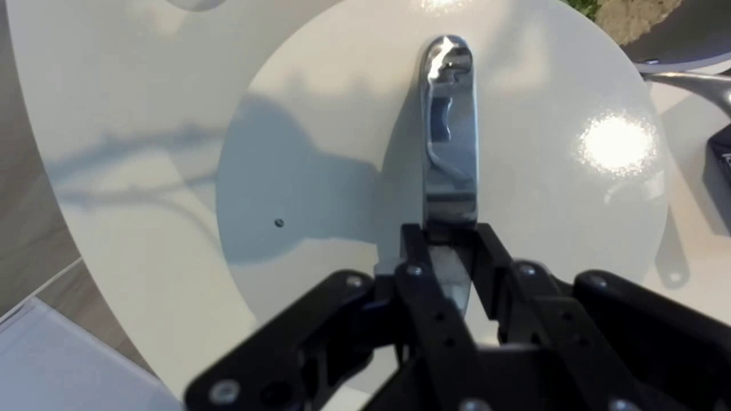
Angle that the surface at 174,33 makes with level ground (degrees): 0 deg
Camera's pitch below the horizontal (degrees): 72 deg
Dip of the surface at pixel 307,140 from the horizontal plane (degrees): 2 deg
